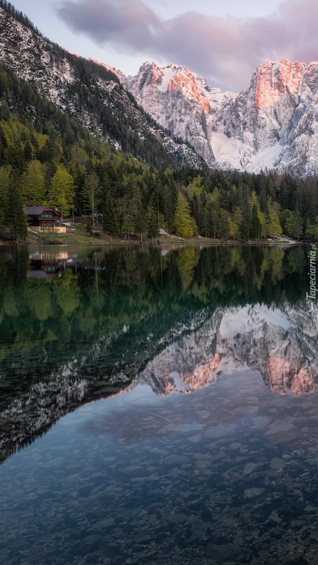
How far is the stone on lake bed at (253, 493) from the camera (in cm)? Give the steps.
Opposite edges: (244, 492), (264, 491)
True size ≈ 34.7 cm
Apparent size = sqrt((264 - 244)^2 + (492 - 491)^2) = 20 px
Focal length ≈ 390 px
Depth = focal length * true size / apparent size = 390 * 34.7 / 20 = 676.7 cm
